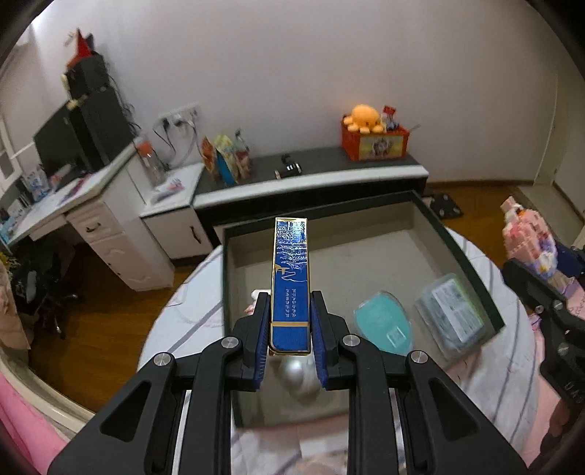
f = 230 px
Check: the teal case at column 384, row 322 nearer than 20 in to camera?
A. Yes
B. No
A.
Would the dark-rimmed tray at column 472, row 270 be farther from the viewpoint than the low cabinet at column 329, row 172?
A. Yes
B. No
B.
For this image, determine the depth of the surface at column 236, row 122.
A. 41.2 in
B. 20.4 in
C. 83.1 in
A.
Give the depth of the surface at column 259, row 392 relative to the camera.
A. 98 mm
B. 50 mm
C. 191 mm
C.
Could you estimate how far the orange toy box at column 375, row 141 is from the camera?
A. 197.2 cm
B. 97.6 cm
B.
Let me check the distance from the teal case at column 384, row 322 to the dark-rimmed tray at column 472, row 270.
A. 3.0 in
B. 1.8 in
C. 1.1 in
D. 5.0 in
D.
